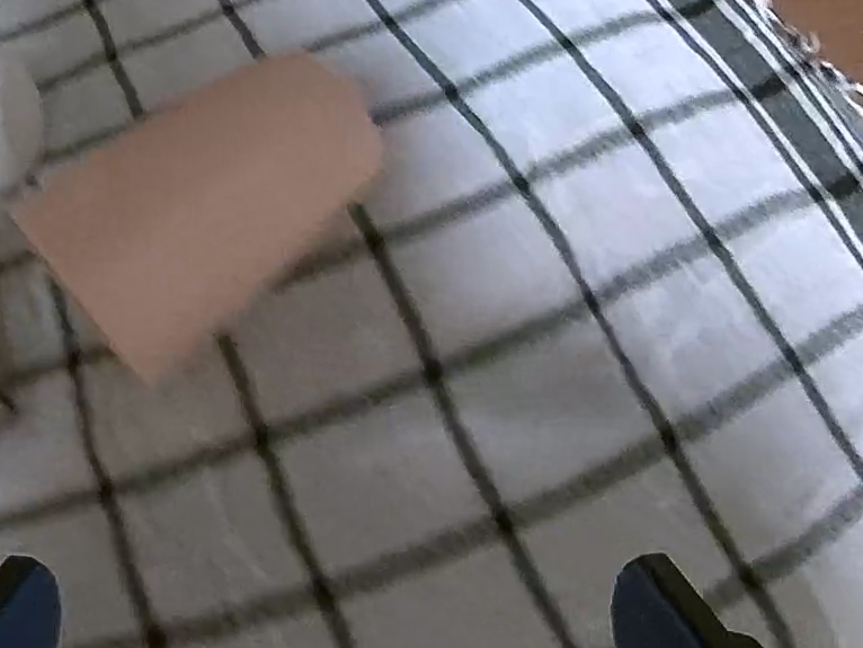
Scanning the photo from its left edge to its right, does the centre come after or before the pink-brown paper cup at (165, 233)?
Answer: after
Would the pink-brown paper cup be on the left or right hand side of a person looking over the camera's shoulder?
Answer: left
